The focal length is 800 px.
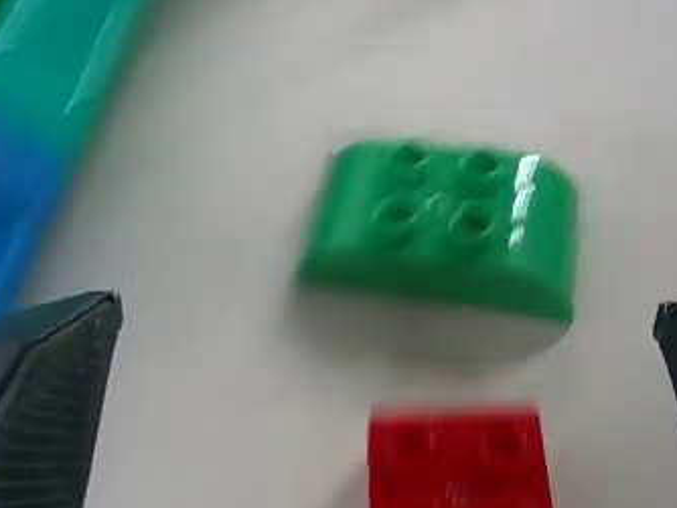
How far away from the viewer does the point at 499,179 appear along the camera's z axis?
17.8 cm

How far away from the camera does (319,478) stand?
0.155 m

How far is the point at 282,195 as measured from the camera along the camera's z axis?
19.7 cm

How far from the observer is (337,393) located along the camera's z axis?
166 mm

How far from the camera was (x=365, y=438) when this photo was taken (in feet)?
0.522

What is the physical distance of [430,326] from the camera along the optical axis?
175 millimetres

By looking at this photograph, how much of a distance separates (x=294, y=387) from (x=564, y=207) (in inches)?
2.80

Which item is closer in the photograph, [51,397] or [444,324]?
[51,397]

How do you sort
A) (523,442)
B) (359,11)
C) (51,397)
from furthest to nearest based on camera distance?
(359,11) > (523,442) > (51,397)

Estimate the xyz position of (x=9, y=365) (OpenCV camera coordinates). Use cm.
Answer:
(-3.0, 1.0, 7.2)

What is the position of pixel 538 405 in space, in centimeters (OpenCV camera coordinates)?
(3.9, 3.0, 15.7)

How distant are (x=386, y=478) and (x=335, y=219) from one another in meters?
0.063

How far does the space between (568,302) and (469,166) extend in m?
0.038

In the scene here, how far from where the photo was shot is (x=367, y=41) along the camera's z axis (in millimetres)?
223

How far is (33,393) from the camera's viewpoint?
7.3 centimetres

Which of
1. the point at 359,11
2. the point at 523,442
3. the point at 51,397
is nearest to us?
the point at 51,397

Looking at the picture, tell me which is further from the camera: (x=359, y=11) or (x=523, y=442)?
(x=359, y=11)

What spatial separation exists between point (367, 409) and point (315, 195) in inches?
2.27

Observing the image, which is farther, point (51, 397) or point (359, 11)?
point (359, 11)

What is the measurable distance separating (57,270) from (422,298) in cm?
9.1

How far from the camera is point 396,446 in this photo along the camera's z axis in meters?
0.148

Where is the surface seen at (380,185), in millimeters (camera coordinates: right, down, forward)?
(9, -16, 184)

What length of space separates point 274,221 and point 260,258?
0.035 ft
